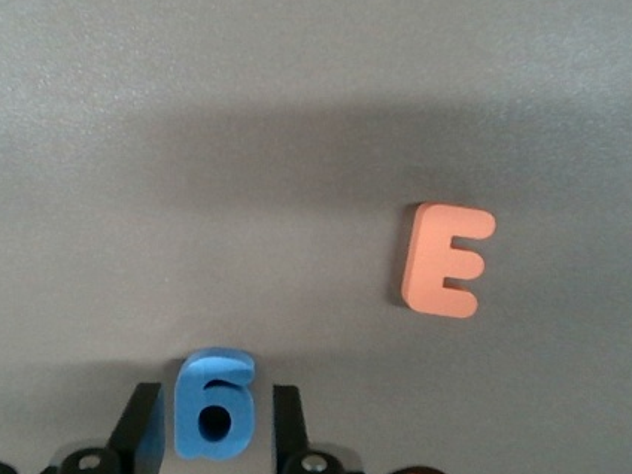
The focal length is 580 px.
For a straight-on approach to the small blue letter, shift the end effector 1 mm left and 9 mm up.
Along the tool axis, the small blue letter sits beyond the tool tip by 6 mm.
